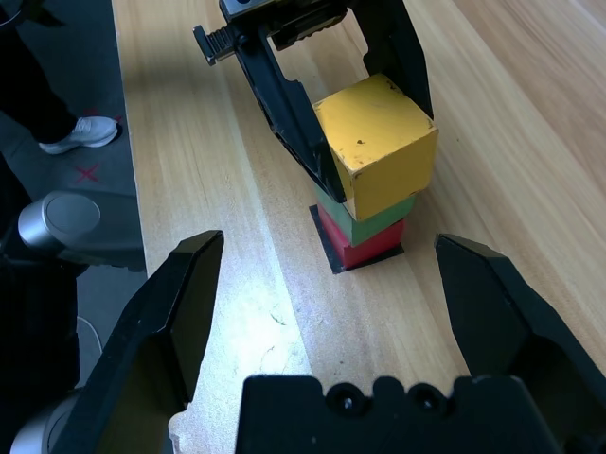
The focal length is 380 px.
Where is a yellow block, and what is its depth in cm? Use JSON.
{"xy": [377, 143], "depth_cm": 14.8}
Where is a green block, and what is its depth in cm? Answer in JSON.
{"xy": [377, 224], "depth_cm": 20.4}
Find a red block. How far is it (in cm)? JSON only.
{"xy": [365, 248], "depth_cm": 22.9}
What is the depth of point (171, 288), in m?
0.09
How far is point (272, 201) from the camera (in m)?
0.28
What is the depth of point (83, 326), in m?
1.06
